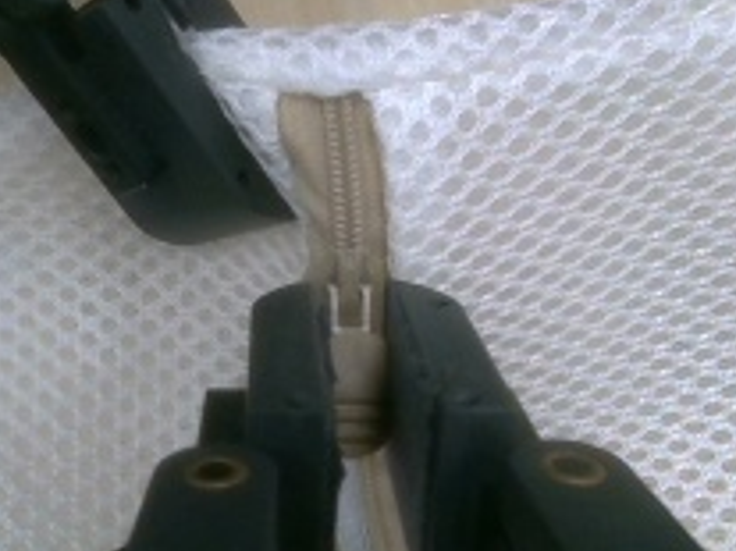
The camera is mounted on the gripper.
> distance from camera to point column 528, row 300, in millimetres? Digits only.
124
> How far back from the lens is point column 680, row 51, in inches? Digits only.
5.2
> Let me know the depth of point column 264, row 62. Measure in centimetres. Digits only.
10.6
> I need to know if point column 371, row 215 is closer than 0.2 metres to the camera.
yes
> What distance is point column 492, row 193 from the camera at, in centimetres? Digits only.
11.7
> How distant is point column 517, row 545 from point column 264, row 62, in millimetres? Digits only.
71
